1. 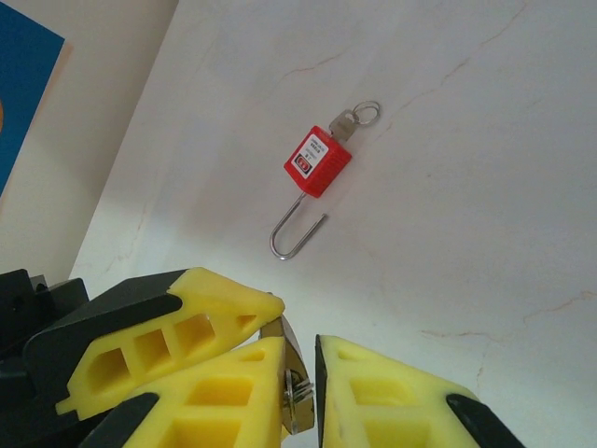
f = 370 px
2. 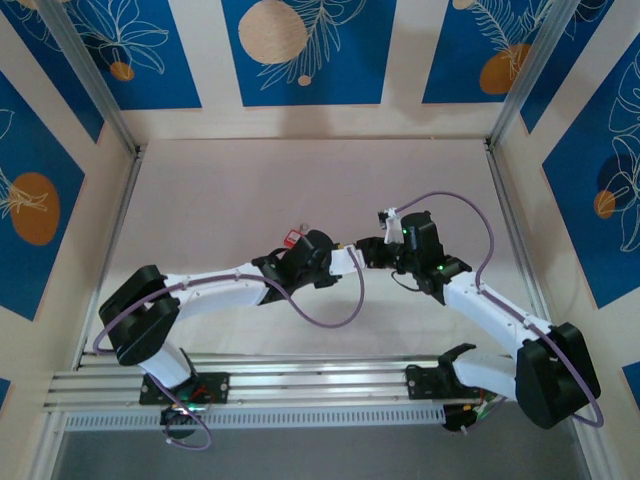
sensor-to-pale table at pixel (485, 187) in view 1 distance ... 0.217 meters
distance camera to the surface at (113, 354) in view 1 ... 0.103 meters
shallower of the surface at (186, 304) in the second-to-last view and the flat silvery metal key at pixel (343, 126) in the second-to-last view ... The surface at (186, 304) in the second-to-last view
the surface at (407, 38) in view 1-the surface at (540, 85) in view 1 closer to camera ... The surface at (540, 85) in view 1
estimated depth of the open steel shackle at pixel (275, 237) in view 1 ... 0.324 meters
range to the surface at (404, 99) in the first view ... 0.275 meters
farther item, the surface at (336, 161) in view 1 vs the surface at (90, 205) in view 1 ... The surface at (90, 205) in view 1
